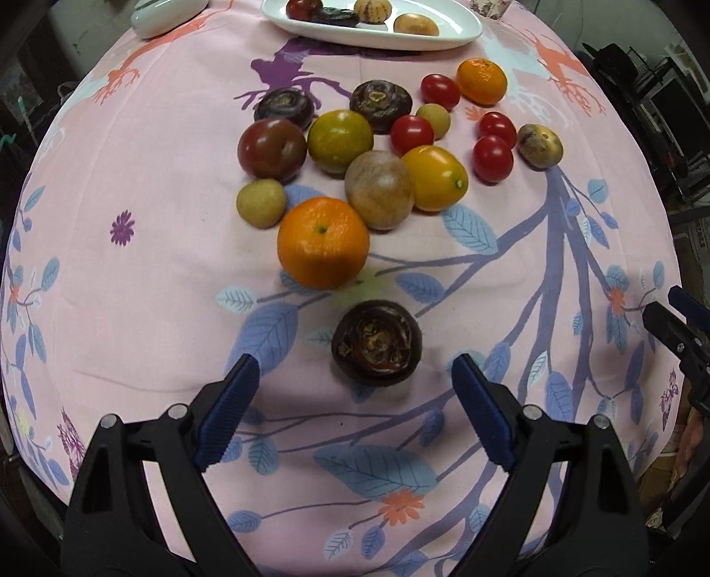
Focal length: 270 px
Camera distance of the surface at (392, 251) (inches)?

6.0

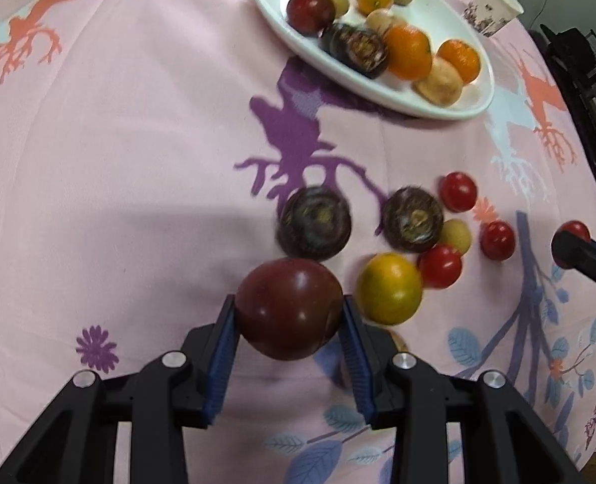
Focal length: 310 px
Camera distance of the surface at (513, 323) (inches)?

8.5

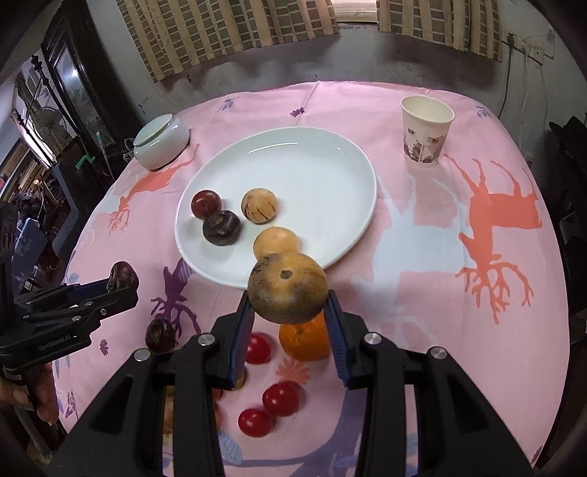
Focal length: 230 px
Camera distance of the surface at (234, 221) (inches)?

10.0

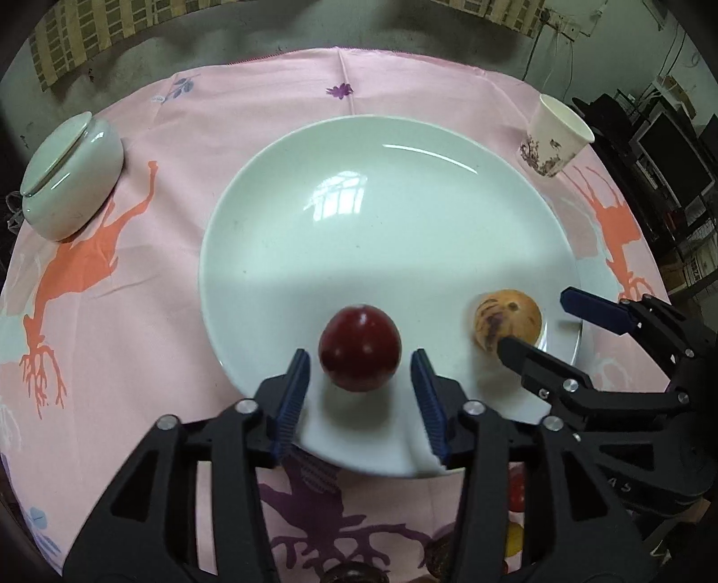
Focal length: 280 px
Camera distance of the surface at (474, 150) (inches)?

8.2

